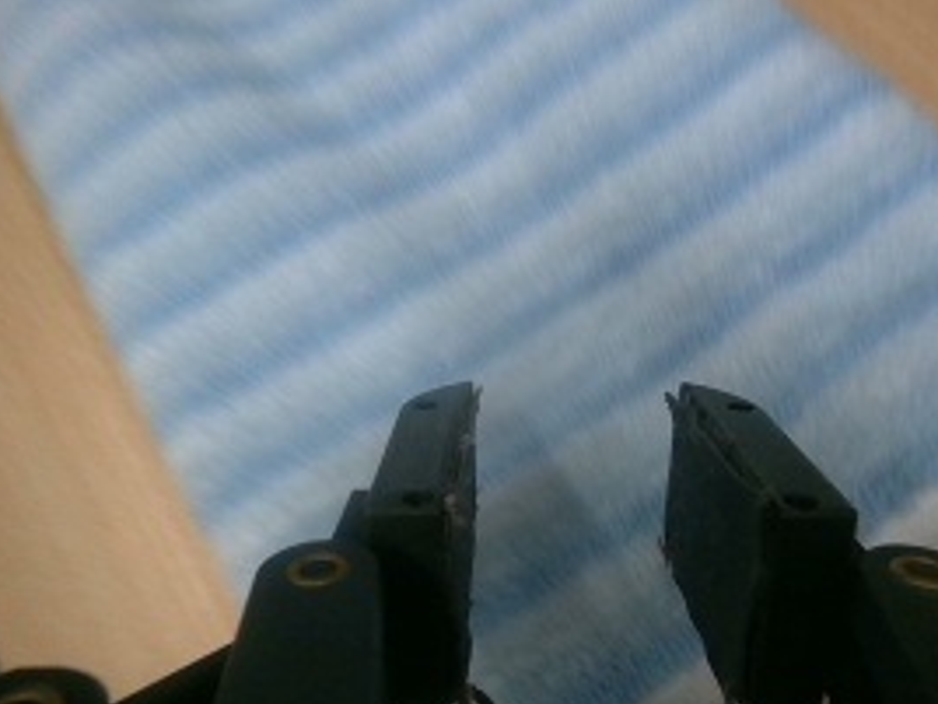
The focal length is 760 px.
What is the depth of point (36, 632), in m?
0.14
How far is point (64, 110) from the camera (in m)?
0.18
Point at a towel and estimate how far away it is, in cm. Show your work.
Pixel: (565, 225)
Edges: (172, 466), (821, 39)
Apparent span = sqrt((821 - 172)**2 + (466 - 39)**2) = 777 px
True span ~ 16.9 cm
Depth = focal length * true span / apparent span = 760 * 16.9 / 777 = 16.5 cm
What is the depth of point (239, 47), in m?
0.19
